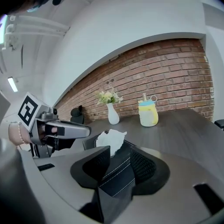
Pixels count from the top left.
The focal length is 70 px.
- Between the spot at 122,112 and the box at 117,168, what's closest to the camera?
A) the spot at 122,112 B) the box at 117,168
- B
- What's the distance from my viewpoint to the spot at 162,100?
A) 51.0 cm B) 35.0 cm
- A
- In this photo, does the spot at 158,132 lie less than 17 cm from the point the shot was taken from?
A) No B) Yes
- A
- The spot at 105,115 nearer to the lens than the spot at 176,75?
A) Yes B) No
- B
- Estimate the distance from the camera to the spot at 127,146.
A) 29.3 cm B) 15.8 cm
- B
- What's the camera depth reading for the spot at 129,96?
A) 119.9 cm B) 67.5 cm
- B
